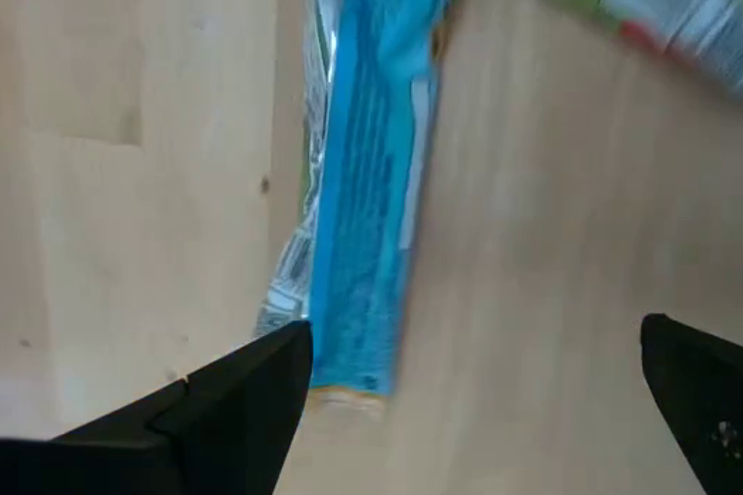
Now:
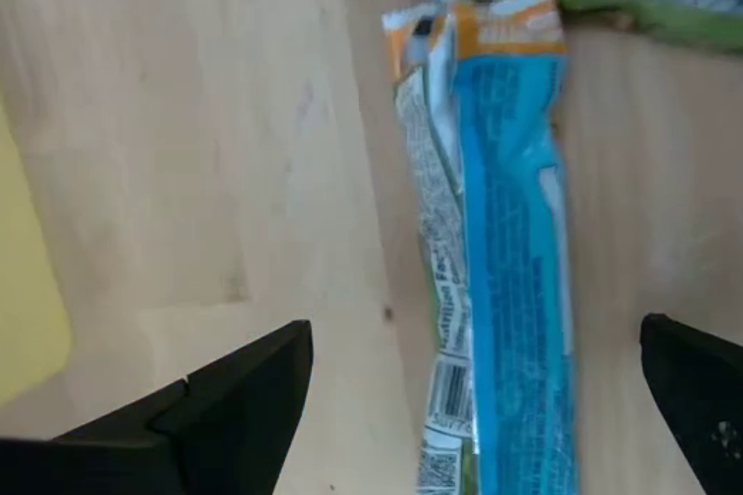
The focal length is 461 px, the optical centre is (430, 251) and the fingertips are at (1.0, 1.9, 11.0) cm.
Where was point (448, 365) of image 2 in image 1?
[302, 238]
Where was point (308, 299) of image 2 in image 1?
[196, 157]
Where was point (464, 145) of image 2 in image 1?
[341, 29]
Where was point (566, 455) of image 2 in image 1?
[387, 335]
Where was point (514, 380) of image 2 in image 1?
[349, 259]
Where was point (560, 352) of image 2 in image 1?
[397, 244]
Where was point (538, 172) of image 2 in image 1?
[411, 81]
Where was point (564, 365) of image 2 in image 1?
[398, 257]
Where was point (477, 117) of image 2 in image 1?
[362, 5]
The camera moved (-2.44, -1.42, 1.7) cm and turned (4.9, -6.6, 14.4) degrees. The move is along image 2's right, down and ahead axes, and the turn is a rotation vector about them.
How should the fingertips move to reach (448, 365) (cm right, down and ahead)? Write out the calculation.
Match in image 1: (302, 238)
Lens distortion: small
Corrected for the turn = (302, 238) rotated by (-4.9, 6.6, -14.4) degrees = (362, 302)
Disparity in x = 362 − 448 = -86 px
Pixels from centre = 362 − 430 = -68 px
Depth = (focal length × move right − pixels from centre × move ahead) / disparity = (461 × (-2.44) − (-68) × 1.7) / (-86) = (-1124.84 − (-115.6)) / (-86) = -1009.24 / (-86) = 11.7 cm
Right of the camera = (x − centre x) × depth / focal length = (448 − 430) × 11.7 / 461 = 0.5 cm
Down from the camera = (y − centre y) × depth / focal length = (365 − 251) × 11.7 / 461 = 2.9 cm
Offset = (right, down, depth) − fingertips = (0.5, 2.9, 11.7) − (1.0, 1.9, 11.0) = (-0.5, 1.0, 0.7) cm
Between the fingers? maybe
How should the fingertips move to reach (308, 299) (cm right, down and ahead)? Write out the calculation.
Match in image 1: (196, 157)
Lens distortion: small
Corrected for the turn = (196, 157) rotated by (-4.9, 6.6, -14.4) degrees = (250, 252)
Disparity in x = 250 − 308 = -58 px
Pixels from centre = 250 − 430 = -180 px
Depth = (focal length × move right − pixels from centre × move ahead) / disparity = (461 × (-2.44) − (-180) × 1.7) / (-58) = (-1124.84 − (-306)) / (-58) = -818.84 / (-58) = 14.1 cm
Right of the camera = (x − centre x) × depth / focal length = (308 − 430) × 14.1 / 461 = -3.7 cm
Down from the camera = (y − centre y) × depth / focal length = (299 − 251) × 14.1 / 461 = 1.5 cm
Offset = (right, down, depth) − fingertips = (-3.7, 1.5, 14.1) − (1.0, 1.9, 11.0) = (-4.7, -0.4, 3.1) cm
Between the fingers? no
